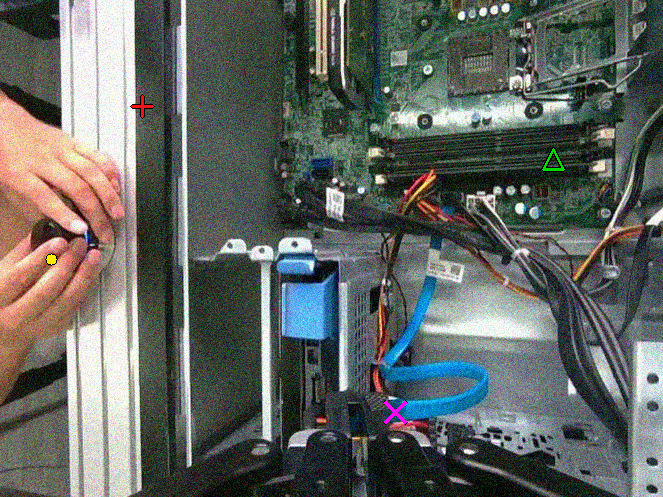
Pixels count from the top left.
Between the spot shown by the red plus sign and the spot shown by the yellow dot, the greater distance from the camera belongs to the spot shown by the yellow dot.
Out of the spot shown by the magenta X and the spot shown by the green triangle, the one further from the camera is the spot shown by the green triangle.
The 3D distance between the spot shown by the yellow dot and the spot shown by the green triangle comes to 44 centimetres.
